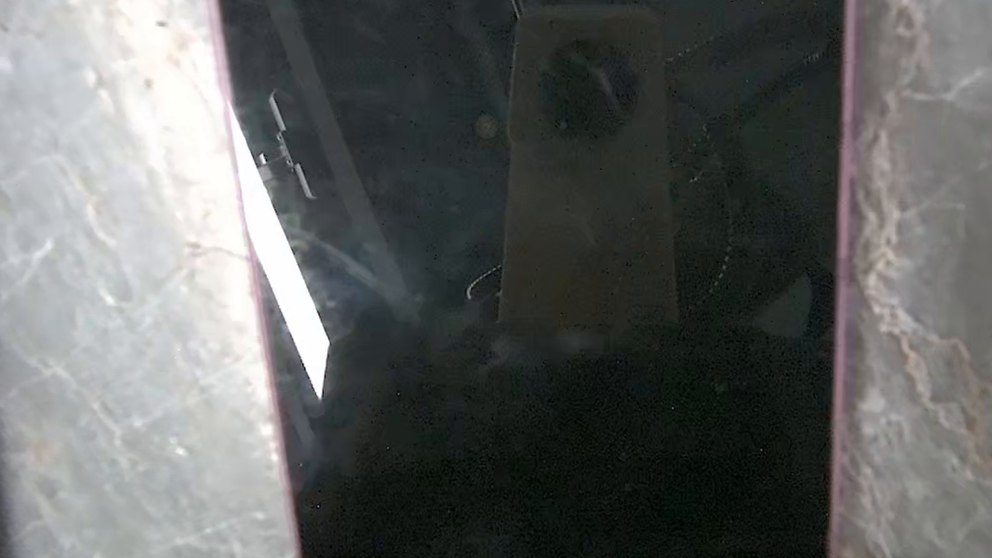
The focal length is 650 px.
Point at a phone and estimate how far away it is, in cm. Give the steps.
Position in the image: (543, 496)
Opposite edges: (267, 347), (843, 330)
Apparent span = sqrt((843 - 267)**2 + (347 - 330)**2) = 576 px
Actual span ~ 7.6 cm
Depth = focal length * actual span / apparent span = 650 * 7.6 / 576 = 8.6 cm
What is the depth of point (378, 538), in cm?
9.0
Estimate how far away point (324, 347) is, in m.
0.086
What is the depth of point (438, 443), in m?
0.087
